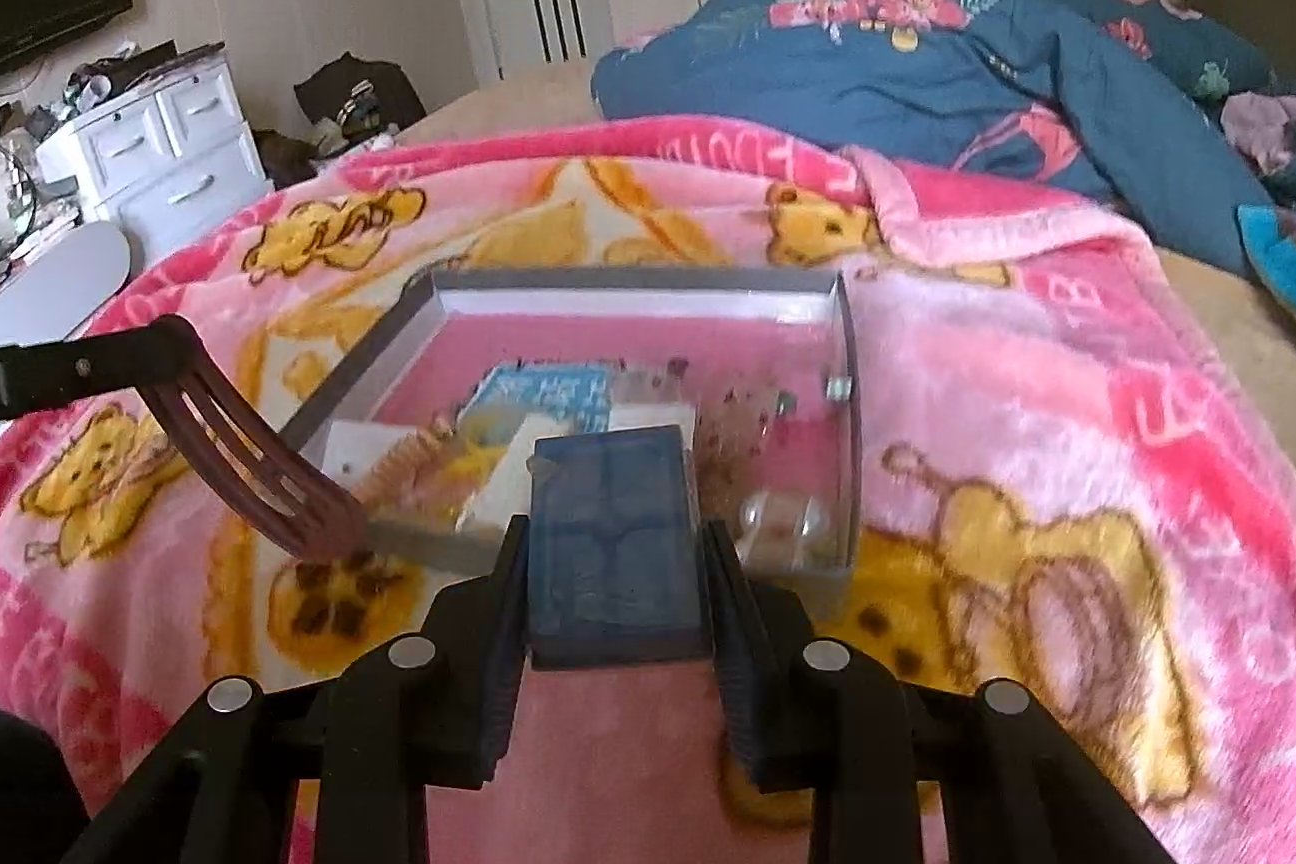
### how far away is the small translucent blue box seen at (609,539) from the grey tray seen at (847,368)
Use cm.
24.5 centimetres

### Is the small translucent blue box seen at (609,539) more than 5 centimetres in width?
no

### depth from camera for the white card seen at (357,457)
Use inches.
12.9 inches

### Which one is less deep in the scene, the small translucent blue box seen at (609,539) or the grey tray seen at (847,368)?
the small translucent blue box

